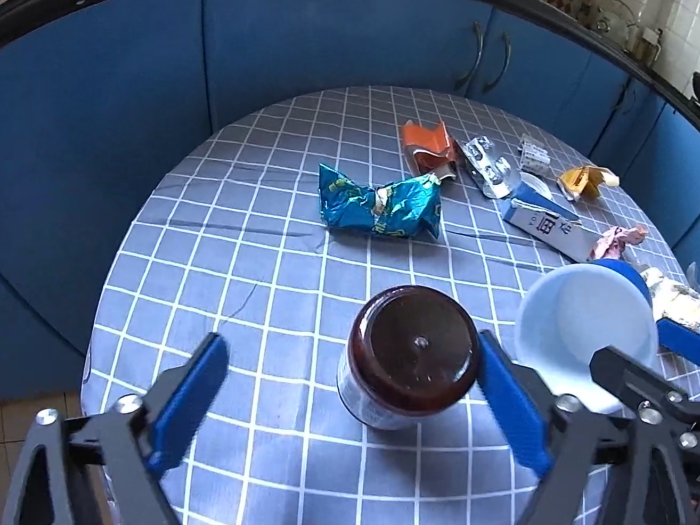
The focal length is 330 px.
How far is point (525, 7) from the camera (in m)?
0.342
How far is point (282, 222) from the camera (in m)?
0.209
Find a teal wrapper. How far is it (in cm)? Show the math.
Position in the image: (407, 206)
Endpoints: (319, 196), (440, 207)
Size in the image = sqrt((440 - 319)^2 + (207 - 196)^2) = 121 px
Real size ≈ 7.8 cm
Depth = focal length * real size / size in the image = 330 * 7.8 / 121 = 21.3 cm
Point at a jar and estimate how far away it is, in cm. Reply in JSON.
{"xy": [410, 360], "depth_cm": 9.2}
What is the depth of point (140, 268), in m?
0.171
